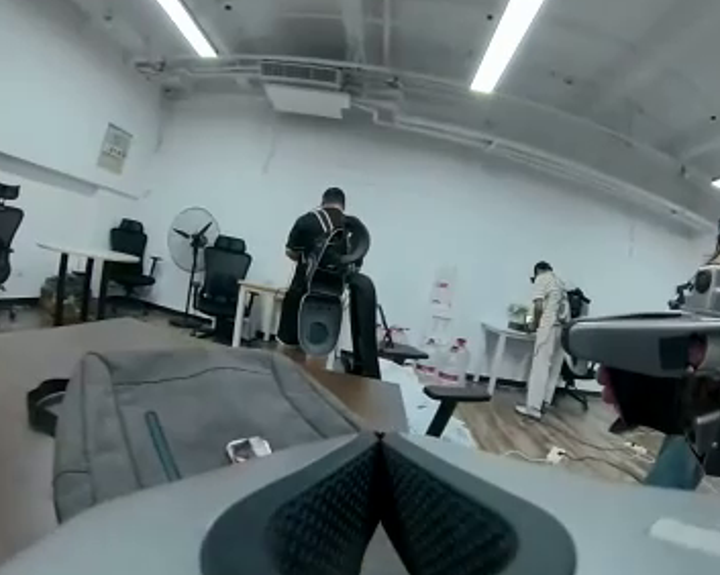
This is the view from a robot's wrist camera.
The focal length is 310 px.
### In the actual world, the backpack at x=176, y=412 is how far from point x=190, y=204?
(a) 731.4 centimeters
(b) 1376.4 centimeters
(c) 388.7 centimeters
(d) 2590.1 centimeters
c

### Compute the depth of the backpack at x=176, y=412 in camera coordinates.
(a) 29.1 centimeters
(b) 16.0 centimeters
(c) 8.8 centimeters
a

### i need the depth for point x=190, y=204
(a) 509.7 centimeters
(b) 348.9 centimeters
b

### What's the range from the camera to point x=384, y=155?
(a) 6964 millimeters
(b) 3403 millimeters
b

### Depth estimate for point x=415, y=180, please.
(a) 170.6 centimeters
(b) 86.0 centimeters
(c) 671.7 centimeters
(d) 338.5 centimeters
d

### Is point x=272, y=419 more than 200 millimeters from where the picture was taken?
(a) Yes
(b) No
a

